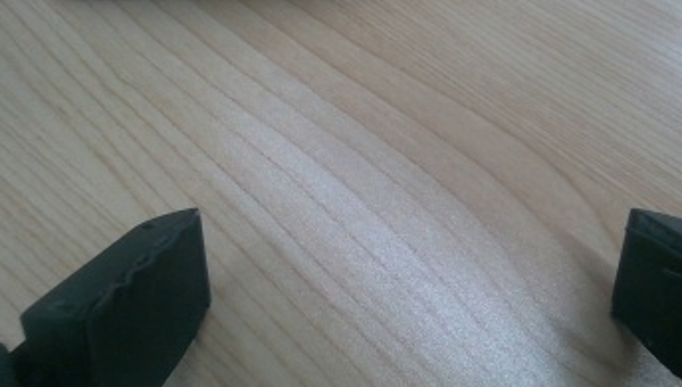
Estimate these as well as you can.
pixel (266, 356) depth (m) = 0.09
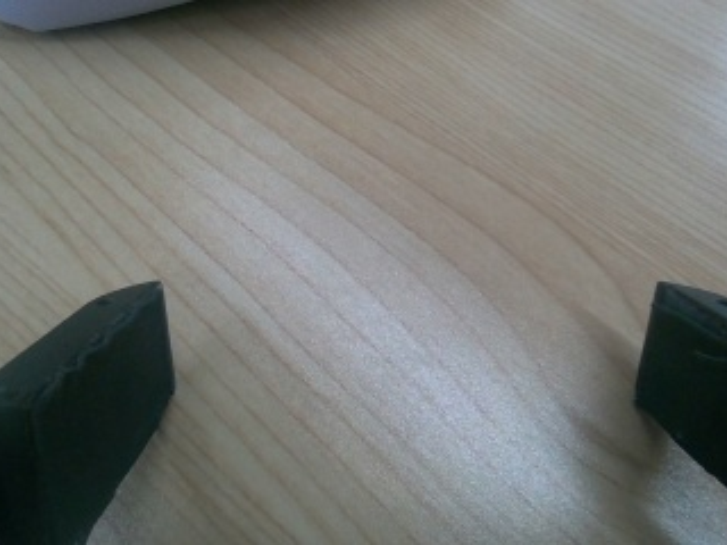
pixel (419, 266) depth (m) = 0.11
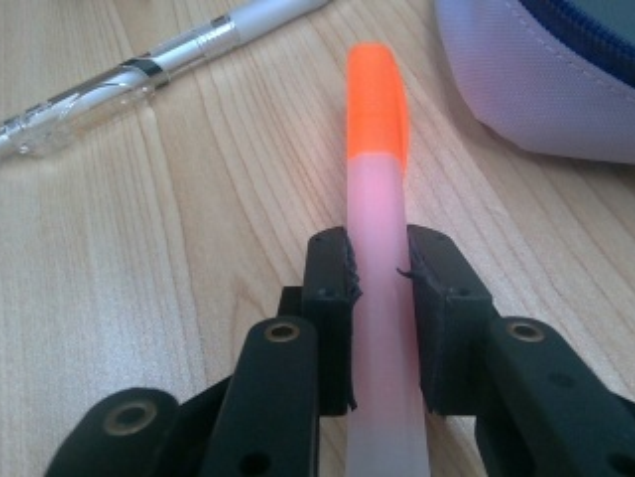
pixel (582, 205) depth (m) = 0.11
